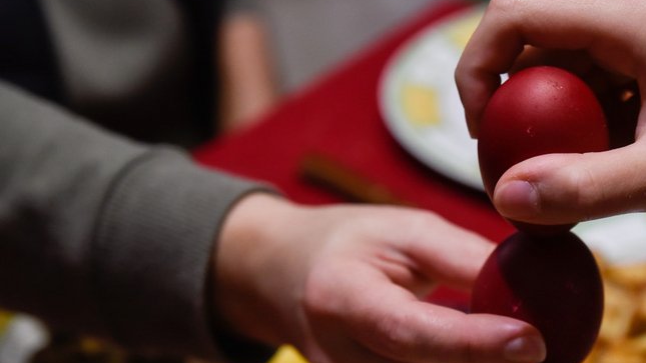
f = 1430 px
Prompt: In this image, is the dark red egg @ 539,126 narrower than 8.2 centimetres? (Y/N)
Response: Y

Prompt: Looking at the sleeve cuff @ 167,258, how wide is it? (in cm) Number only.
Response: 8.4

Prompt: Please report the distance between the lens and the dark red egg @ 539,126. (in cm) Number only.
Response: 43.6

